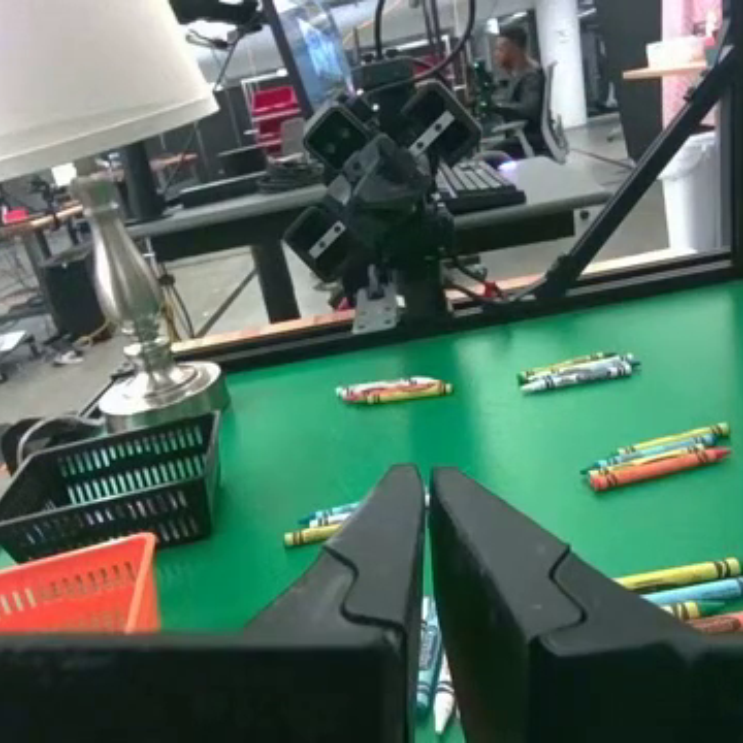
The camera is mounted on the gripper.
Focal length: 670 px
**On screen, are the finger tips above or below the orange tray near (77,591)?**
The finger tips appear above the orange tray near (77,591) in the camera image.

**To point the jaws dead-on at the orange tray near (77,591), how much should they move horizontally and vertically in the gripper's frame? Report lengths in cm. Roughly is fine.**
The in-plane displacement from the gripper axis to the orange tray near (77,591) amounts to 17cm to the left and 18cm down.

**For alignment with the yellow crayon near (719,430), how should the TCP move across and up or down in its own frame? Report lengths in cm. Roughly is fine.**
The sideways and vertical offset from the gripper's axis to the yellow crayon near (719,430) is 23cm to the right and 13cm down.

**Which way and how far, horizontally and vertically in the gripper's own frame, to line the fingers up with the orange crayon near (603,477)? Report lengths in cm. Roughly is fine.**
In gripper coordinates, pointing the fingers straight at the orange crayon near (603,477) calls for a shift of 14cm to the right and 15cm down.

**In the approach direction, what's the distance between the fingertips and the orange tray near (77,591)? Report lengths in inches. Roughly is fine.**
8in ahead.

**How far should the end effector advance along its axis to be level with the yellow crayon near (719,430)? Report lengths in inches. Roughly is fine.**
About 12in along the axis.

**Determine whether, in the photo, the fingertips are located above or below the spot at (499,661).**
In the photo, the fingertips are above the spot at (499,661).

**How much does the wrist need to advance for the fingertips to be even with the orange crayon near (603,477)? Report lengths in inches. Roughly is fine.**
It's 11in.

